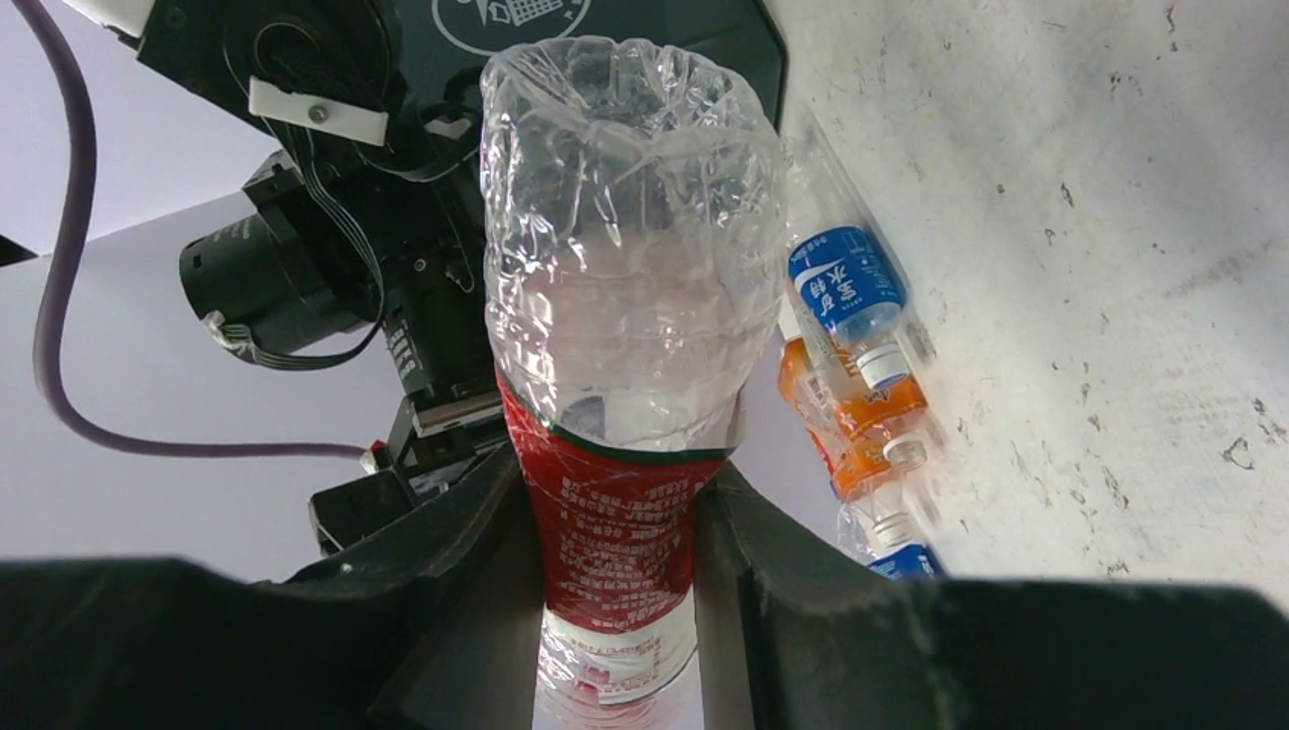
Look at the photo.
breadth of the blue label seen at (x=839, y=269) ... 64 millimeters
